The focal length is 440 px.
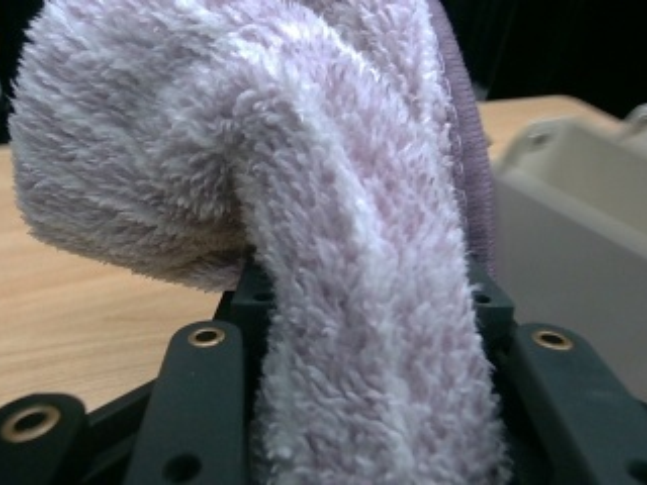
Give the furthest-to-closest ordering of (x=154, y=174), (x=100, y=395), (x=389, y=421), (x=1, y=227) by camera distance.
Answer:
(x=1, y=227) > (x=100, y=395) > (x=154, y=174) > (x=389, y=421)

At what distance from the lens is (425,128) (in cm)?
8.3

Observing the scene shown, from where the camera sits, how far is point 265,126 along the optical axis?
0.259 feet

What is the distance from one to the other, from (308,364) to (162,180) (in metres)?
0.048

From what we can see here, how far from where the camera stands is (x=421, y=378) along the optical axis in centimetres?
6.8

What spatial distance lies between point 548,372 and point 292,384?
0.129ft

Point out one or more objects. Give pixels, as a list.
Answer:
- rack [609,251]

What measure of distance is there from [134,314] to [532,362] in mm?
254

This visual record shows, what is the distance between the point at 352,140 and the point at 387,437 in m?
0.049

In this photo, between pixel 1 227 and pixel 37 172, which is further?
pixel 1 227

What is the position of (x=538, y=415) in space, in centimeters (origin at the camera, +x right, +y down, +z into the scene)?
(3.0, 2.4, 6.2)

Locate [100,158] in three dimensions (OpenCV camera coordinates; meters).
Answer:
(-0.046, -0.017, 0.089)

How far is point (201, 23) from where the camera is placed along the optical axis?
0.082 metres

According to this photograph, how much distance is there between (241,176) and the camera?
0.083 meters

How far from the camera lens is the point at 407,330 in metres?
0.070

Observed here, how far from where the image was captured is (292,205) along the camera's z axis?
0.251ft

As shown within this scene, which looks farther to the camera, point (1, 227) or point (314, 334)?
point (1, 227)

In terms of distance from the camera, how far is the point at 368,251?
0.237ft
